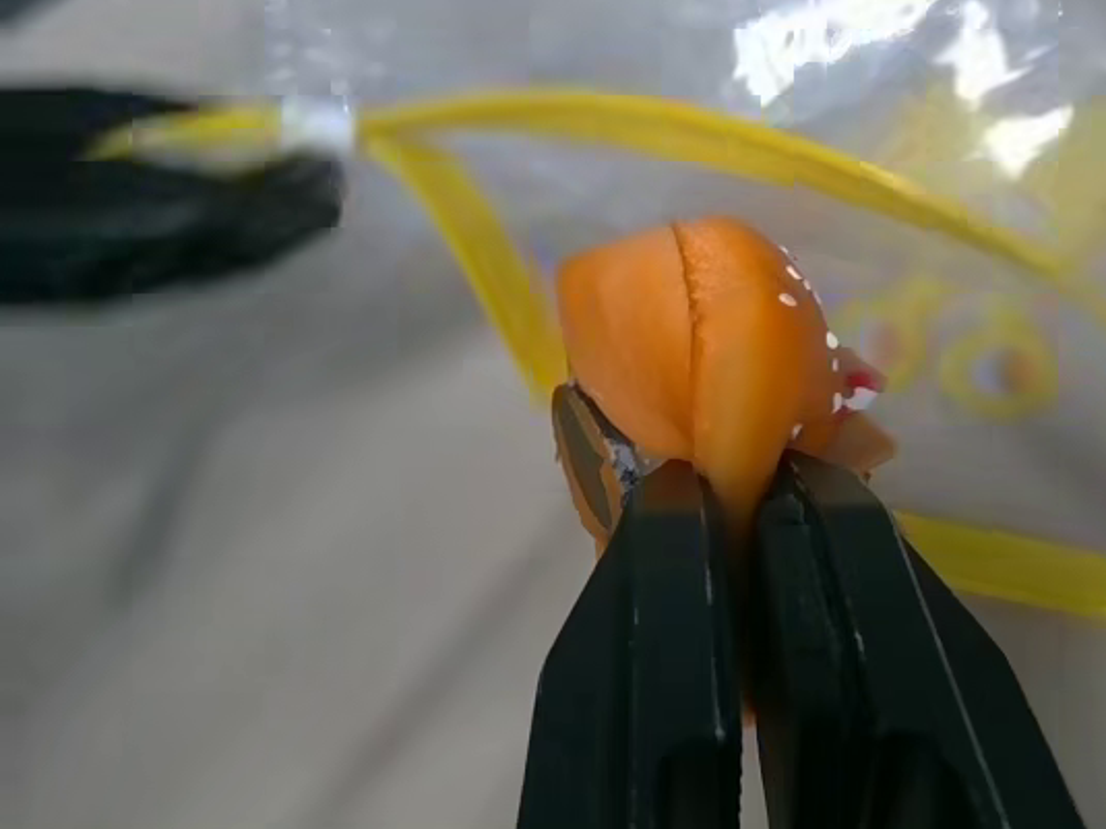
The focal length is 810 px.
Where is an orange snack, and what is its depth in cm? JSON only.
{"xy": [705, 350], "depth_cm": 8.2}
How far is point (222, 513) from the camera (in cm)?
17.7
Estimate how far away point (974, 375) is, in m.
0.148
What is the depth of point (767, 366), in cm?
8.1
